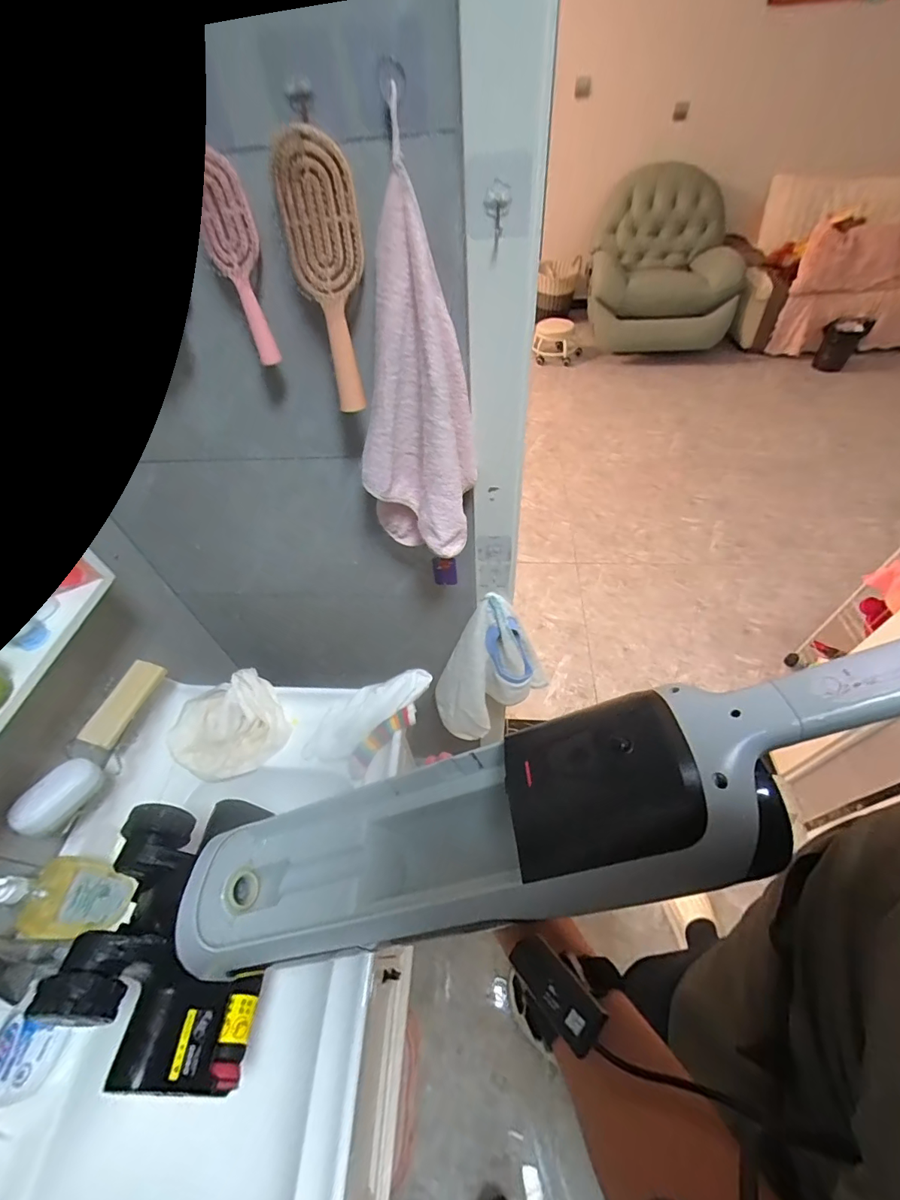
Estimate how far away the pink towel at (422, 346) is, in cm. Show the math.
Endpoints: (394, 78), (391, 539)
True size ≈ 51.4 cm
Size in the image = √((394 − 391)² + (539 − 78)²) = 461 px
Focal length ≈ 440 px
Depth = focal length × true size ÷ size in the image = 440 × 51.4 ÷ 461 = 49.1 cm
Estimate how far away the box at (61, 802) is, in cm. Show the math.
Endpoints: (18, 834), (95, 762)
True size ≈ 14.2 cm
Size in the image = √((95 − 18)² + (834 − 762)²) = 105 px
Depth = focal length × true size ÷ size in the image = 440 × 14.2 ÷ 105 = 59.5 cm
